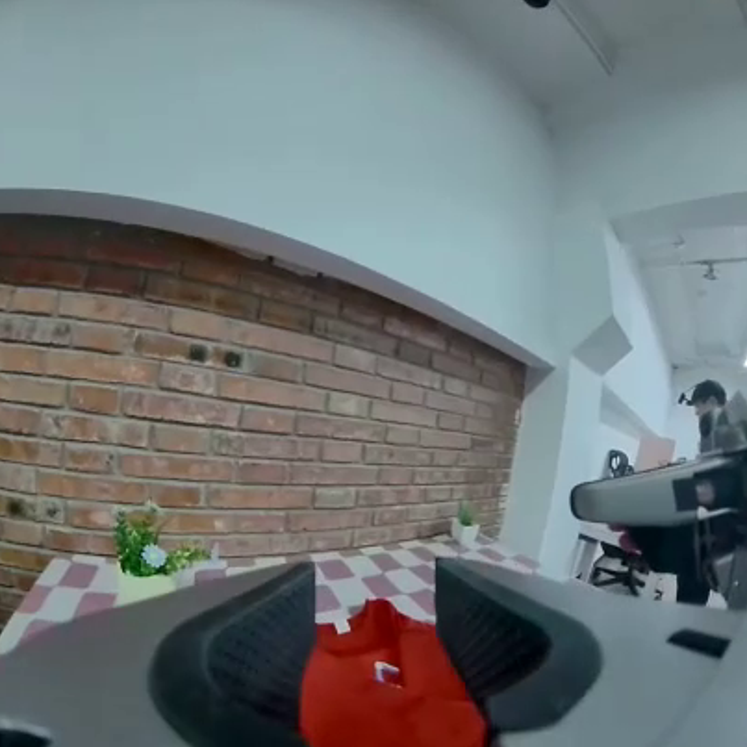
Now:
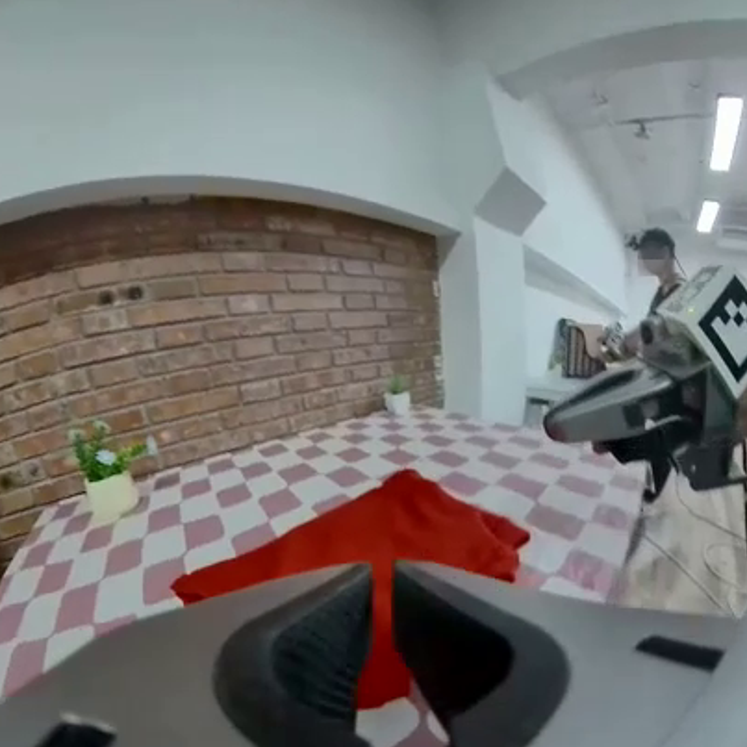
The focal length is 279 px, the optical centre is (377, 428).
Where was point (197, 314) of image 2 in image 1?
[293, 402]
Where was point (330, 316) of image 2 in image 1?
[422, 432]
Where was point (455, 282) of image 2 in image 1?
[537, 414]
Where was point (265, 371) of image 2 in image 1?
[346, 478]
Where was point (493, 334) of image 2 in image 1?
[566, 475]
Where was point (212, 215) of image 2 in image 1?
[335, 299]
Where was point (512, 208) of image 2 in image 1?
[603, 351]
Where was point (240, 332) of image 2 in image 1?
[332, 433]
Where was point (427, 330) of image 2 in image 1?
[502, 457]
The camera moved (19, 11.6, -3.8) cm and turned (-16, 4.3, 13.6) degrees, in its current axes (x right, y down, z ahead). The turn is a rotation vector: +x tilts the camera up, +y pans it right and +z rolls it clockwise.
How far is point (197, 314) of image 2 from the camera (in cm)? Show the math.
Same point in image 1: (293, 402)
Lens distortion: too large to triangulate
Depth ≈ 60.2 cm
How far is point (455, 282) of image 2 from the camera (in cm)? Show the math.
Same point in image 1: (537, 414)
Lens distortion: too large to triangulate
Depth ≈ 103.1 cm
